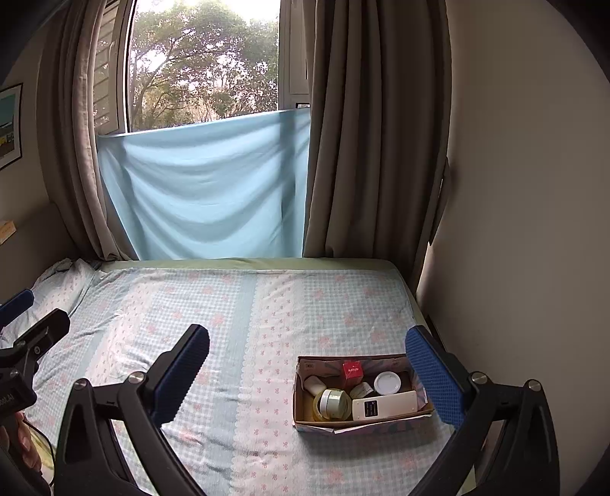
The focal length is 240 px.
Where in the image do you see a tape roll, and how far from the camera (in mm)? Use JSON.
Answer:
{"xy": [334, 405], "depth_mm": 443}

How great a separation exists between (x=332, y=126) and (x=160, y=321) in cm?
93.6

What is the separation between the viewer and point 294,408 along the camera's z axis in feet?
1.417

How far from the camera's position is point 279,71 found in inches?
30.52

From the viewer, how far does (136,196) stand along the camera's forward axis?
41.01 inches

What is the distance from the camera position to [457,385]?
0.213 feet

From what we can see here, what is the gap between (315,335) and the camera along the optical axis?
701mm

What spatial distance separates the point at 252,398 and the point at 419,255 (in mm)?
876

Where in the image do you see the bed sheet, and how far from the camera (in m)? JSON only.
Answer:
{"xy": [244, 328], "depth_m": 0.722}

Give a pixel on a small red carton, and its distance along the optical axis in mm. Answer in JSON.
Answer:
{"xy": [352, 370], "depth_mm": 496}

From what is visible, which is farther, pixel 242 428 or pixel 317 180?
pixel 317 180

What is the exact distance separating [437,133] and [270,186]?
785 millimetres

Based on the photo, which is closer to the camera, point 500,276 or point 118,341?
point 500,276

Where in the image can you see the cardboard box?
(301, 405)

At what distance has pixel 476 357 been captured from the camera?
596mm

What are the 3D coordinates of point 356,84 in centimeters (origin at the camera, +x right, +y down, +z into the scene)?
(17.6, -61.2, 62.7)

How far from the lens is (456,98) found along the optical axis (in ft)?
1.942

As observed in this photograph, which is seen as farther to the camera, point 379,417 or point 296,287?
point 296,287

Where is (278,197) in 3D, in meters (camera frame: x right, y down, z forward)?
(-0.130, -0.307, 1.108)

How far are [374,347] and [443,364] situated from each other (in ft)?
2.084

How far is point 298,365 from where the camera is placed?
1.698ft

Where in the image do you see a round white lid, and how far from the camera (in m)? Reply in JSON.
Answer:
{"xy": [387, 382], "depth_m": 0.505}
